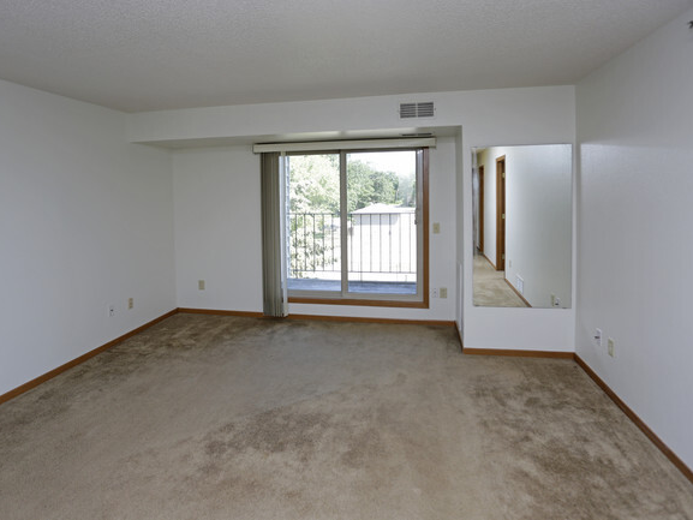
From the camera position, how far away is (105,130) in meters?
4.17

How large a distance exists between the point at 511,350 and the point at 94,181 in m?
4.05

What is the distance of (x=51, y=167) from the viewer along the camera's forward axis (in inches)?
139

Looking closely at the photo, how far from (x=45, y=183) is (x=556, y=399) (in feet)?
13.6

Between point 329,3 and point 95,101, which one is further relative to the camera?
point 95,101

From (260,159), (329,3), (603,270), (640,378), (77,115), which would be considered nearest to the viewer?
(329,3)

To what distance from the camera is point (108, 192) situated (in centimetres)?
422

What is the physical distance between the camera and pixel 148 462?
2.34 m

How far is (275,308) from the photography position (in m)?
5.14

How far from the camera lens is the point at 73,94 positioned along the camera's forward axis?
3599mm

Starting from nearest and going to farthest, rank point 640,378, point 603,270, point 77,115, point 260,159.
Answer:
point 640,378, point 603,270, point 77,115, point 260,159

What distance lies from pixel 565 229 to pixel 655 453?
1.91 metres

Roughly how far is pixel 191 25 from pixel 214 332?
10.4 ft

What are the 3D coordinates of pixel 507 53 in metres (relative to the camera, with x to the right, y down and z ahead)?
(1.04, -1.34, 2.90)

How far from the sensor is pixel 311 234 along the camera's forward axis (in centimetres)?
531

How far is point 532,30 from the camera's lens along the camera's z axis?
8.26ft

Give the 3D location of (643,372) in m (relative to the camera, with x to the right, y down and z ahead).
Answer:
(1.74, 0.66, 2.65)

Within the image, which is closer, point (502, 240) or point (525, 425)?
point (525, 425)

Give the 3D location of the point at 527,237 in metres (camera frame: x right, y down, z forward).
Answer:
(1.61, -0.20, 3.99)

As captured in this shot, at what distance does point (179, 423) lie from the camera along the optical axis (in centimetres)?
278

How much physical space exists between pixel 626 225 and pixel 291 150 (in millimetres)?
3287

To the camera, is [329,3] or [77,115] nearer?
[329,3]

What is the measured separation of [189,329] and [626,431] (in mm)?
3999
